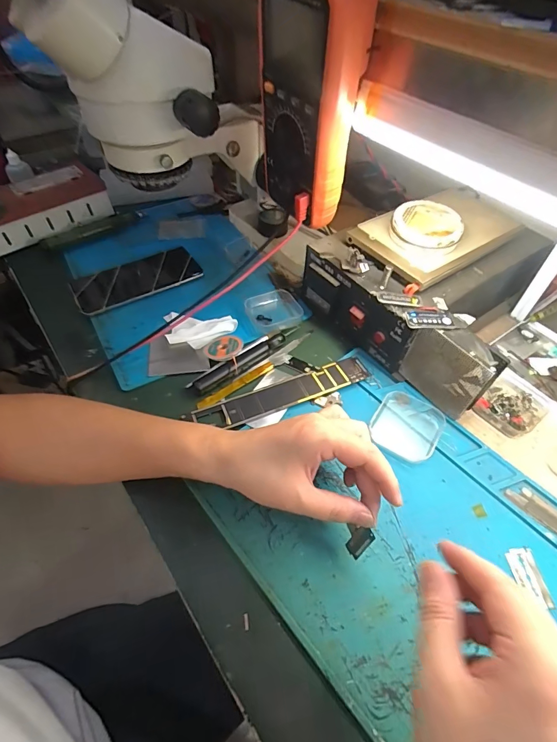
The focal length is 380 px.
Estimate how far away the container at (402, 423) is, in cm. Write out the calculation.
Endpoints: (375, 411), (437, 444)
Actual span ≈ 7.1 cm
Span in pixels = √((437 − 375)² + (444 − 411)²) = 70 px
Distance = focal length × actual span / span in pixels = 380 × 7.1 / 70 = 38.5 cm
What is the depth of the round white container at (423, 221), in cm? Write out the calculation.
Endpoints: (392, 216), (463, 232)
Actual span ≈ 7.9 cm
Span in pixels = √((463 − 392)² + (232 − 216)²) = 73 px
Distance = focal length × actual span / span in pixels = 380 × 7.9 / 73 = 41.1 cm
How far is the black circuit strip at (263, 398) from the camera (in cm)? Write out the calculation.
Endpoints: (202, 424), (364, 367)
Actual span ≈ 18.2 cm
Span in pixels = √((364 − 202)² + (424 − 367)²) = 172 px
Distance = focal length × actual span / span in pixels = 380 × 18.2 / 172 = 40.2 cm
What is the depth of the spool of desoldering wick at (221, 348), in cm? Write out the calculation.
Endpoints: (207, 357), (241, 340)
Actual span ≈ 4.4 cm
Span in pixels = √((241 − 207)² + (357 − 340)²) = 38 px
Distance = focal length × actual span / span in pixels = 380 × 4.4 / 38 = 44.0 cm
